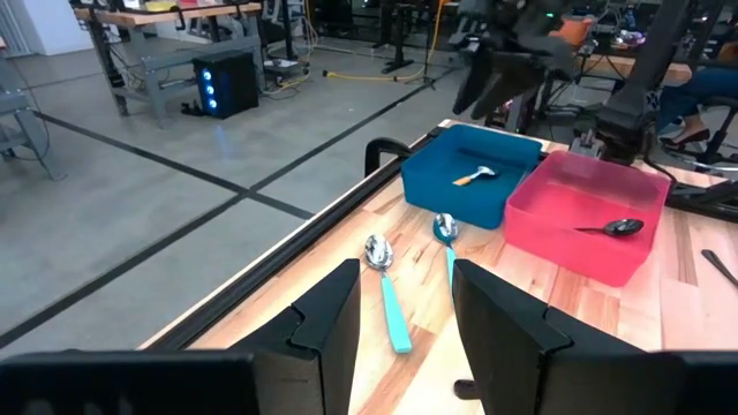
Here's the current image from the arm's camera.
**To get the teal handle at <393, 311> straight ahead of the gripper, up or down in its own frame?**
In the gripper frame, pointing straight at the teal handle at <393, 311> requires the gripper to move down.

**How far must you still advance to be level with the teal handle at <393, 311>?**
I'd say 27.3 cm.

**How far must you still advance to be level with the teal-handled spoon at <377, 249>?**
I'd say 37.9 cm.

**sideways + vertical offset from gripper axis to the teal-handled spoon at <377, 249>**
You'd move 0.5 cm to the left and 17.5 cm down.

